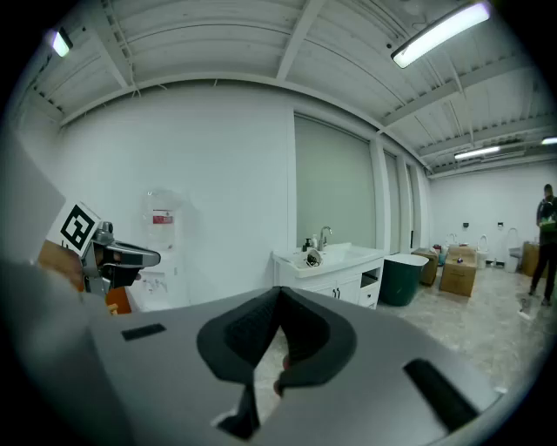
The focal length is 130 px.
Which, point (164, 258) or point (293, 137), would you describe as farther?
point (293, 137)

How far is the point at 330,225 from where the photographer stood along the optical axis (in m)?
1.658

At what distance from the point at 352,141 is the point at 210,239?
99.93 inches

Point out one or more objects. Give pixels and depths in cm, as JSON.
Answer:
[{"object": "bag", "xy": [314, 256], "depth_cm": 91.4}]

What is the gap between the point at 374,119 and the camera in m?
1.573

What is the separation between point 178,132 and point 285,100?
1.305 m

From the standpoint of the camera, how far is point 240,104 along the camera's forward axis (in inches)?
45.32

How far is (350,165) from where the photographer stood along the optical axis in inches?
71.93

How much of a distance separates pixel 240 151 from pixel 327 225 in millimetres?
1329

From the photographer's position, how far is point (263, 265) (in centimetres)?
122.7

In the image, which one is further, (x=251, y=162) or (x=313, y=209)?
(x=313, y=209)

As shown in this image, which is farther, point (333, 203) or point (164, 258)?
point (333, 203)

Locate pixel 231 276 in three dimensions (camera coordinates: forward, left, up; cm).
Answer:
(114.0, 45.1, -50.0)

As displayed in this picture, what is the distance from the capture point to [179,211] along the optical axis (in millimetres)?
997

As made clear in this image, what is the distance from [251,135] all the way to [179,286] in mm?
1616

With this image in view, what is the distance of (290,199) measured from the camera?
4.306 feet

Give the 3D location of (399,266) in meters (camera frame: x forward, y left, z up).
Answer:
(1.232, -1.442, -0.522)

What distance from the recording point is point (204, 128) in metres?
1.048
